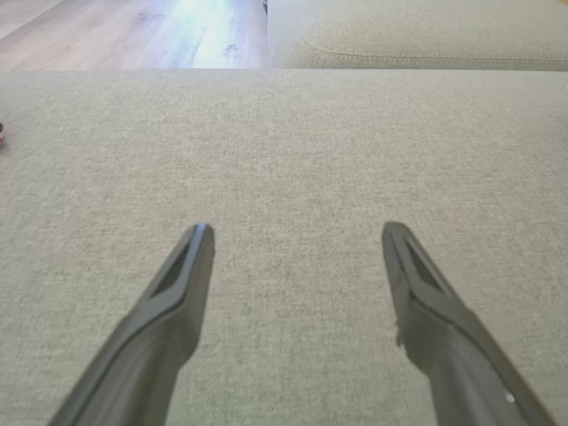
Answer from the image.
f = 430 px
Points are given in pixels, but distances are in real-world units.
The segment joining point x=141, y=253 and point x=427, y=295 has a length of 0.136 meters.
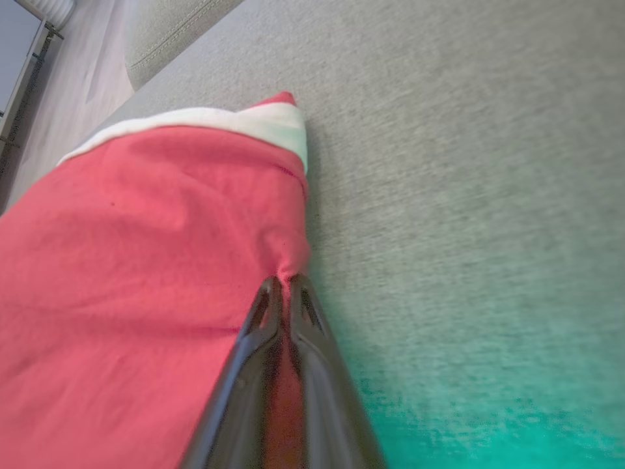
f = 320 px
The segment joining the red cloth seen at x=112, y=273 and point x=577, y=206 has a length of 0.138 meters.
